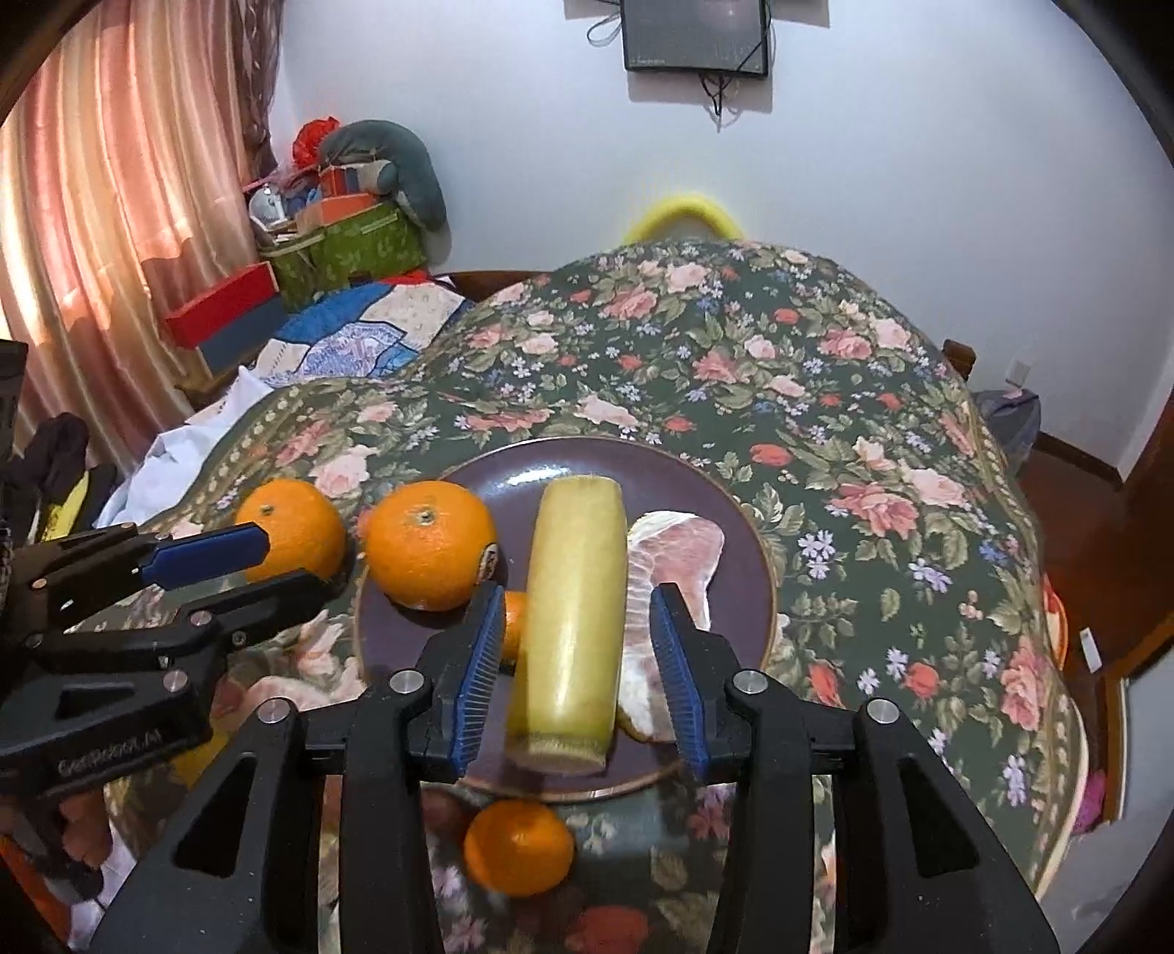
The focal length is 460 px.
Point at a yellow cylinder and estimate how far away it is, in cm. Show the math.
Position in the image: (576, 609)
Edge pixels: (520, 619), (624, 630)
Apparent size = √((624 − 520)² + (630 − 619)²) = 105 px
True size ≈ 3.6 cm
Depth = focal length × true size / apparent size = 460 × 3.6 / 105 = 15.8 cm
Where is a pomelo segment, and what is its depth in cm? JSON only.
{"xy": [679, 547], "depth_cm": 20.1}
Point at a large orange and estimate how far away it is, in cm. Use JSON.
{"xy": [293, 525], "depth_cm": 19.4}
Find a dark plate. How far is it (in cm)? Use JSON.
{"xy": [513, 470], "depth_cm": 25.8}
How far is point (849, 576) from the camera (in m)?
0.20
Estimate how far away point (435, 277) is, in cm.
93.4
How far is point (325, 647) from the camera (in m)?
0.19
